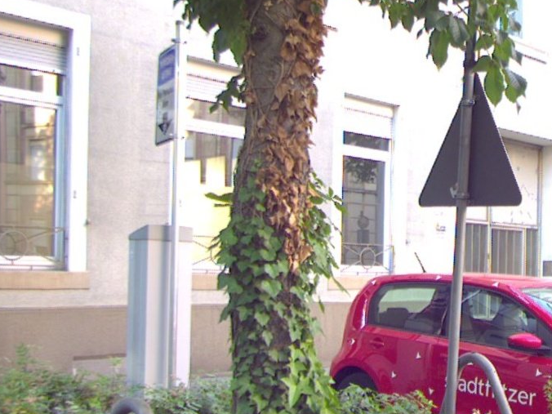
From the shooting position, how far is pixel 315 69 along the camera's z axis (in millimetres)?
3419

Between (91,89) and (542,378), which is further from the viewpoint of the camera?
(91,89)

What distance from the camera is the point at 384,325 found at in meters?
6.87

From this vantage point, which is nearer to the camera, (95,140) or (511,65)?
(511,65)

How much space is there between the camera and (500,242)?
15864 mm

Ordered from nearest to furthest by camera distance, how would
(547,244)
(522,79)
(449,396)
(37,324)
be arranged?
(522,79) → (449,396) → (37,324) → (547,244)

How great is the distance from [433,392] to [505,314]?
1093mm

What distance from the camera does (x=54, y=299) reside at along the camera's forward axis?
29.2ft

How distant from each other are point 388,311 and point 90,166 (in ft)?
12.6

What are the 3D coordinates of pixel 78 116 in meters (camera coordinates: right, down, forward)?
(-2.02, -0.90, 9.19)

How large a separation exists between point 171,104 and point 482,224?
5.55 metres

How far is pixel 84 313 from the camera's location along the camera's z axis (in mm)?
8961

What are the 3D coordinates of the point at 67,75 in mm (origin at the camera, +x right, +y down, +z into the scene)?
(-2136, -1311, 9260)

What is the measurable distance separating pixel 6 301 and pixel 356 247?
4.91 metres

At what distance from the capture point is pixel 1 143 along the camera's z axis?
18.8 metres

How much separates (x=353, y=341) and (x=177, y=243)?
98.1 feet

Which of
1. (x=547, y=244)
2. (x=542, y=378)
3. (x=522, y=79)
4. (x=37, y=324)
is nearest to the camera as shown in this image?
(x=522, y=79)

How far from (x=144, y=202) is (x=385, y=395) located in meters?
31.4

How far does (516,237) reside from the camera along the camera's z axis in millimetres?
15359

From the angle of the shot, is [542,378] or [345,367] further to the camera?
[345,367]

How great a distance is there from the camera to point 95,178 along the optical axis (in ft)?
30.2

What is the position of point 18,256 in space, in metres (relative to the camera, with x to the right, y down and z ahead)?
(-2.55, 0.51, 8.83)

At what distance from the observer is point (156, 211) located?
3705cm
